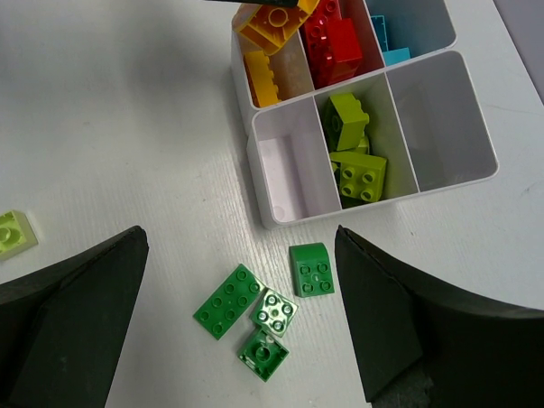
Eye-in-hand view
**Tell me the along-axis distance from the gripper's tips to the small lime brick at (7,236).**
3.2 inches

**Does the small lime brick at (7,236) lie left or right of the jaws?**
left

